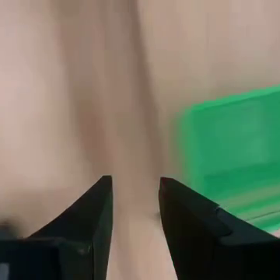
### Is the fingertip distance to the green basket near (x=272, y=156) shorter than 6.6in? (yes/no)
No

